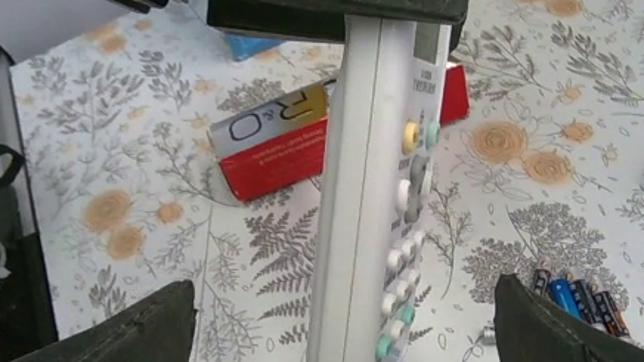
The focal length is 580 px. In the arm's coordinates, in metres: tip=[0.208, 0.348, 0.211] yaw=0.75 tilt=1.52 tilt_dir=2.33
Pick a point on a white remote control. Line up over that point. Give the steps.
White remote control: pixel (383, 133)
Going straight down, the gripper lands at: (343, 295)
Error right in the picture ≈ 0.016 m
Error up in the picture ≈ 0.016 m
Picture right, in the arm's axes = (cos(yaw), sin(yaw)) = (cos(0.75), sin(0.75)) = (0.732, 0.682)
Picture up, in the arm's axes = (-sin(yaw), cos(yaw)) = (-0.682, 0.732)
Move = error right * picture right + error up * picture up = 0.016 * (0.732, 0.682) + 0.016 * (-0.682, 0.732) = (0.001, 0.023) m
Target = tip + move = (0.208, 0.348) + (0.001, 0.023) = (0.209, 0.371) m
Distance to move = sqrt(0.001^2 + 0.023^2) = 0.023 m
Lined up to begin with (within 0.02 m)? 0.023 >= 0.02, so no
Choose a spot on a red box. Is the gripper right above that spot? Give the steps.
Red box: pixel (268, 147)
Going straight down, the gripper lands at: (343, 295)
Error right in the picture ≈ -0.085 m
Error up in the picture ≈ 0.206 m
Picture right, in the arm's axes = (cos(yaw), sin(yaw)) = (cos(0.75), sin(0.75)) = (0.732, 0.682)
Picture up, in the arm's axes = (-sin(yaw), cos(yaw)) = (-0.682, 0.732)
Move = error right * picture right + error up * picture up = -0.085 * (0.732, 0.682) + 0.206 * (-0.682, 0.732) = (-0.203, 0.093) m
Target = tip + move = (0.208, 0.348) + (-0.203, 0.093) = (0.005, 0.441) m
Distance to move = sqrt((-0.203)^2 + 0.093^2) = 0.223 m
Lined up (within 0.02 m)? 0.223 >= 0.02, so no
